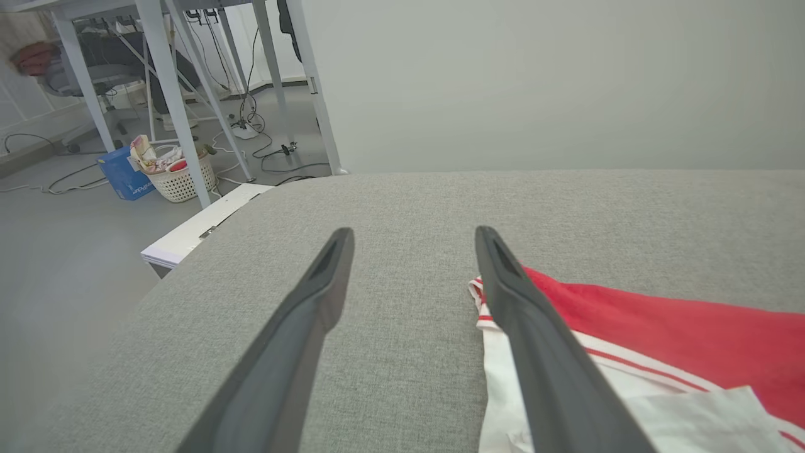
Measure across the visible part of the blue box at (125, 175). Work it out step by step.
True span ≈ 21.5 cm
Opposite edges: (111, 152), (139, 197)
Span in the image = √((139 - 111)² + (197 - 152)²) = 53 px
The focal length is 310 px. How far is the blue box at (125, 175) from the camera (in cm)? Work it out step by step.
Distance from the camera = focal length × true span / span in the image = 310 × 21.5 / 53 = 125.8 cm
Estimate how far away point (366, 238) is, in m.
0.314
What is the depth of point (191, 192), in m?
1.281
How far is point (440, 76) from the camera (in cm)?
56.9
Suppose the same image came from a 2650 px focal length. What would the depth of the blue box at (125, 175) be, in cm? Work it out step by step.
Distance from the camera = focal length × true span / span in the image = 2650 × 21.5 / 53 = 1075.0 cm
